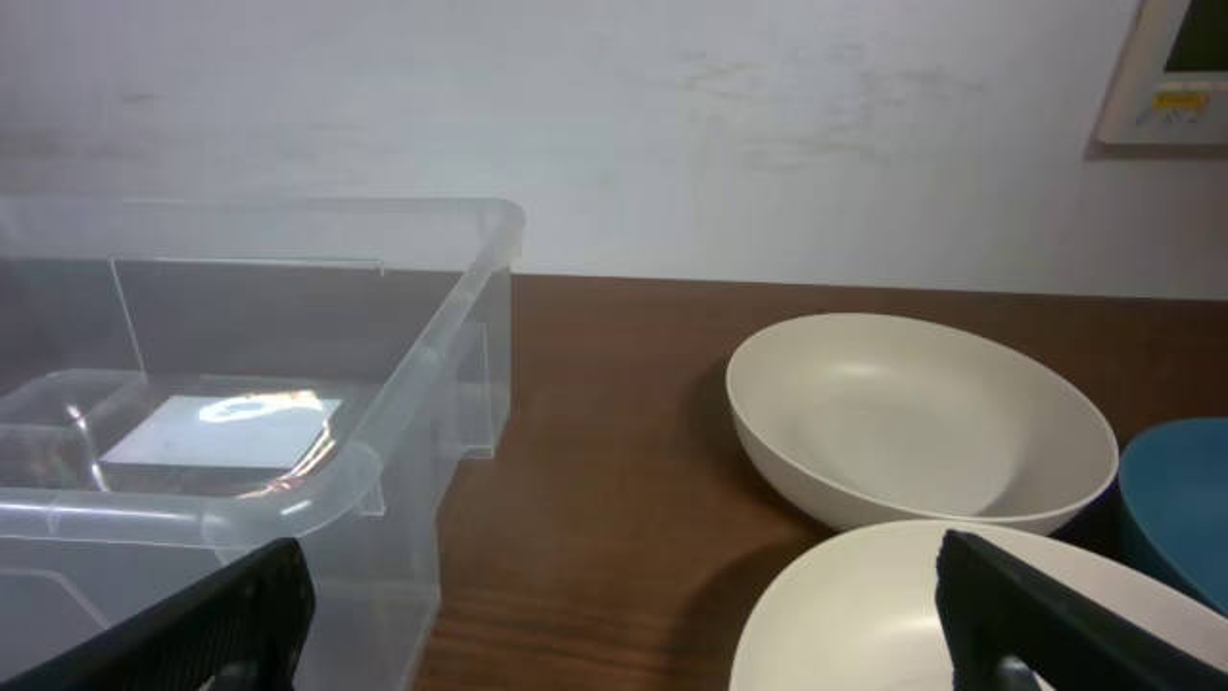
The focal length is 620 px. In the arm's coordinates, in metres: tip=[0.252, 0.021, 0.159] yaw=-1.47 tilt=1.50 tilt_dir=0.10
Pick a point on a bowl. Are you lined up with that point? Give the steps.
Bowl: pixel (906, 423)
Spot straight below the gripper: below the picture
Offset right in the picture ≈ 0.195 m
Offset up in the picture ≈ 0.266 m
Picture right, in the arm's axes = (cos(yaw), sin(yaw)) = (cos(-1.47), sin(-1.47)) = (0.101, -0.995)
Picture up, in the arm's axes = (-sin(yaw), cos(yaw)) = (0.995, 0.101)
Move = offset right · picture right + offset up · picture up = 0.195 · (0.101, -0.995) + 0.266 · (0.995, 0.101) = (0.284, -0.167) m
New position = tip + move = (0.252, 0.021) + (0.284, -0.167) = (0.536, -0.146) m
Distance to move = √(0.284² + (-0.167)²) = 0.329 m
Lined up (within 0.02 m)? 0.329 ≥ 0.02, so no
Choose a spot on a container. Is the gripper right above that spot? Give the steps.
Container: pixel (258, 348)
Spot straight below the gripper: below the picture
Offset right in the picture ≈ -0.252 m
Offset up in the picture ≈ 0.320 m
Picture right, in the arm's axes = (cos(yaw), sin(yaw)) = (cos(-1.47), sin(-1.47)) = (0.101, -0.995)
Picture up, in the arm's axes = (-sin(yaw), cos(yaw)) = (0.995, 0.101)
Move = offset right · picture right + offset up · picture up = -0.252 · (0.101, -0.995) + 0.320 · (0.995, 0.101) = (0.293, 0.283) m
New position = tip + move = (0.252, 0.021) + (0.293, 0.283) = (0.545, 0.304) m
Distance to move = √(0.293² + 0.283²) = 0.407 m
Lined up (within 0.02 m)? 0.407 ≥ 0.02, so no
